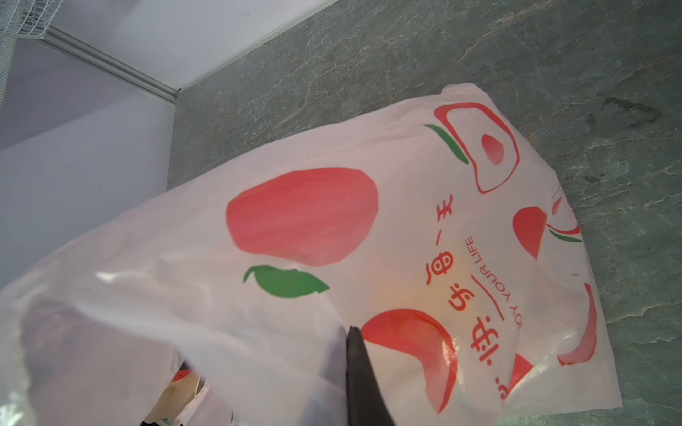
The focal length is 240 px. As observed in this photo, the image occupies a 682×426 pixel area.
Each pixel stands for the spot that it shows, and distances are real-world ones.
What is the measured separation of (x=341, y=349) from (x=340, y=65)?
1.399 feet

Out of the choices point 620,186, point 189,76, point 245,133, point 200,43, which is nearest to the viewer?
point 620,186

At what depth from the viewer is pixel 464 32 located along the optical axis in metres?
0.314

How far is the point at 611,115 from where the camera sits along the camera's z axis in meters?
0.235

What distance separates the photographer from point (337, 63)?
41.2cm

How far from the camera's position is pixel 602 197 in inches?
9.06

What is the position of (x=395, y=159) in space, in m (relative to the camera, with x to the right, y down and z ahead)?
(0.025, -0.021, 0.117)

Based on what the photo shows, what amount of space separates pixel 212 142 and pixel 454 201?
0.592 meters

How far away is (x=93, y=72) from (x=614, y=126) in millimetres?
991

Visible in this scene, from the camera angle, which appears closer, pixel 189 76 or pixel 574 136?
pixel 574 136

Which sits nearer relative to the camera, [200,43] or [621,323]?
[621,323]

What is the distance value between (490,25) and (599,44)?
0.111 meters

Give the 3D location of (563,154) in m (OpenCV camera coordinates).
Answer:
(0.228, -0.050, 0.248)

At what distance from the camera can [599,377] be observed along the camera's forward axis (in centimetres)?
19.3

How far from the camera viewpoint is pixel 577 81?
0.251m

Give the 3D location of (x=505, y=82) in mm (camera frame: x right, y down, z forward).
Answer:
(191, -137, 284)

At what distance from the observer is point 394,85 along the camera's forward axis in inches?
13.92

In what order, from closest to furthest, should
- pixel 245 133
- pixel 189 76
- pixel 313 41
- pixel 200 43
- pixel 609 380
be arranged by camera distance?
1. pixel 609 380
2. pixel 313 41
3. pixel 245 133
4. pixel 200 43
5. pixel 189 76

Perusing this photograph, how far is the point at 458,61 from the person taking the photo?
313 millimetres

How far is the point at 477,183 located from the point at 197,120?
2.268ft

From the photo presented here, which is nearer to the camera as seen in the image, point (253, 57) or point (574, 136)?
point (574, 136)

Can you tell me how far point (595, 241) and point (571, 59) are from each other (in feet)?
0.594

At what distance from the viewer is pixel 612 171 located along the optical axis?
0.229m
